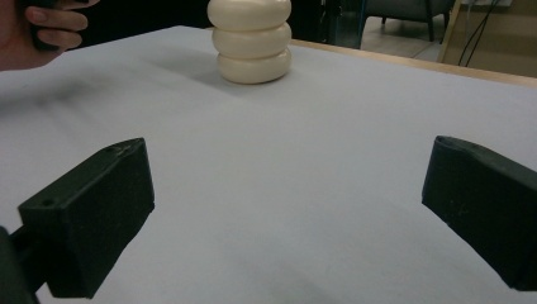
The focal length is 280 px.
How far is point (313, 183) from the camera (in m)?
0.202
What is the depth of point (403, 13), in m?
2.941
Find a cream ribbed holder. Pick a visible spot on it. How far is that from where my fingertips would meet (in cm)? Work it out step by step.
Where the fingertips would meet: at (289, 167), depth: about 11.2 cm
Cream ribbed holder: at (252, 29), depth: about 31.9 cm
Ahead = object depth - fingertip depth = 31.9 - 11.2 = 20.7 cm
Right of the fingertips: about -2.7 cm
Down from the fingertips: about -14.8 cm
Total distance = sqrt(ahead^2 + right^2 + down^2) = sqrt(20.7^2 + (-2.7)^2 + (-14.8)^2) = 25.6 cm
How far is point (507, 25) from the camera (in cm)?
109.3
